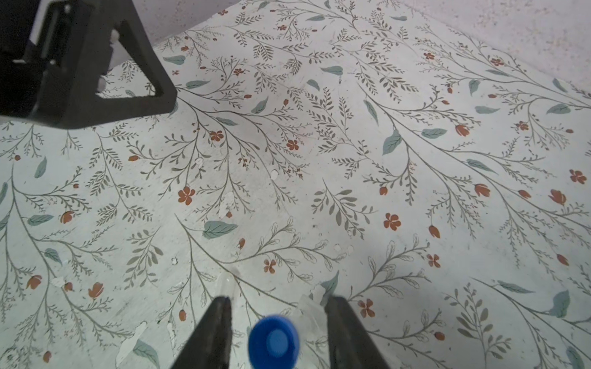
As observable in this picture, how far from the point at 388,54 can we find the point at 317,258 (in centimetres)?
29.7

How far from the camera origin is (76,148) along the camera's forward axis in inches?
12.07

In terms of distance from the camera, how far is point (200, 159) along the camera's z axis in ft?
1.01

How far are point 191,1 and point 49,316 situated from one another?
0.47m

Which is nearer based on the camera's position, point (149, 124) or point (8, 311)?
point (8, 311)

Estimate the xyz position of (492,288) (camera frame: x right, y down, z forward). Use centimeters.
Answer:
(16.8, 8.2, 26.4)

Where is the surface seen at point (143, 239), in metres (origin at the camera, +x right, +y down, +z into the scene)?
(-0.144, 0.047, 0.266)

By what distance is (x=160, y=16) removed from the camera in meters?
0.45

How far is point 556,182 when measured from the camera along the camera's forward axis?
315 millimetres

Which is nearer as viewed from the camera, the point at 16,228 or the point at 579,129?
the point at 16,228

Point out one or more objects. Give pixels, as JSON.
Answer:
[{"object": "clear tube stand", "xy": [309, 304]}, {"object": "blue cap", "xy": [274, 347]}]

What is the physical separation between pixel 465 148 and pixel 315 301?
0.766ft

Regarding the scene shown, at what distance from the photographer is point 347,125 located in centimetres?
33.8

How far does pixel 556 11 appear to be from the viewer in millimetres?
376

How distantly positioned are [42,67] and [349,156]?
0.892 ft

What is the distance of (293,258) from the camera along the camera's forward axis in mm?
266

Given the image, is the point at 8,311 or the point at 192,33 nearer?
the point at 8,311

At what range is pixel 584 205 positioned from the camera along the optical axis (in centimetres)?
30.4
